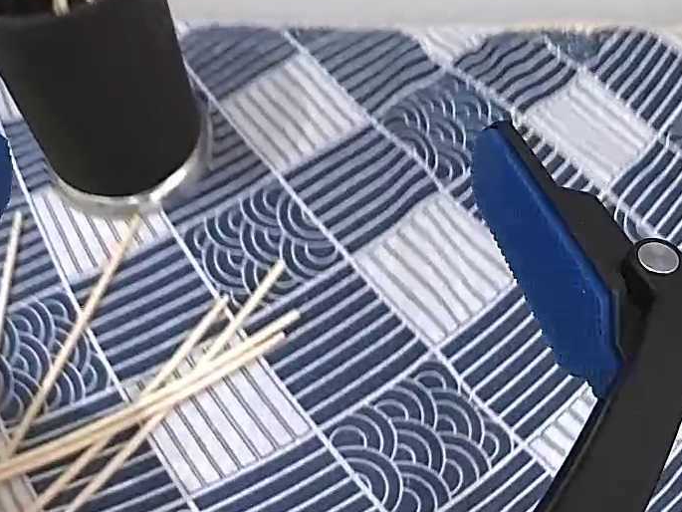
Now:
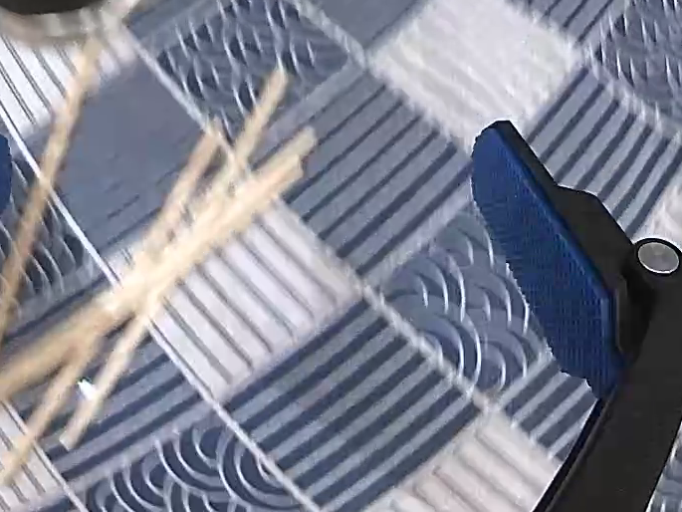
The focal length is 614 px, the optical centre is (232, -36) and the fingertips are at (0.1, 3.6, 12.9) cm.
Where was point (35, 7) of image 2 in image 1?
[92, 187]
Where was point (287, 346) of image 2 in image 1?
[252, 464]
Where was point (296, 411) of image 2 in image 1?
out of view
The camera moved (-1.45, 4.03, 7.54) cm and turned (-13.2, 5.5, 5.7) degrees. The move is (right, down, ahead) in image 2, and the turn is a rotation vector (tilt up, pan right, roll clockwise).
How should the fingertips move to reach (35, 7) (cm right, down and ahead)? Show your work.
In image 1: (92, 187)
Lens distortion: too large to triangulate
Depth by eye: about 29.1 cm
Right of the camera: about -9.7 cm
Down from the camera: about 2.1 cm
Offset = (right, down, depth) - fingertips = (-9.7, 2.1, 29.1) - (0.1, 3.6, 12.9) = (-9.8, -1.5, 16.2) cm
Between the fingers? no
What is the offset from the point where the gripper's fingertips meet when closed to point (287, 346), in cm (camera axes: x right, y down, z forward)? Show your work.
In image 1: (252, 464)
Lens distortion: too large to triangulate
Depth by eye: about 20.3 cm
Right of the camera: about 2.1 cm
Down from the camera: about 14.7 cm
Offset = (right, down, depth) - fingertips = (2.1, 14.7, 20.3) - (0.1, 3.6, 12.9) = (2.0, 11.1, 7.4) cm
Between the fingers? no
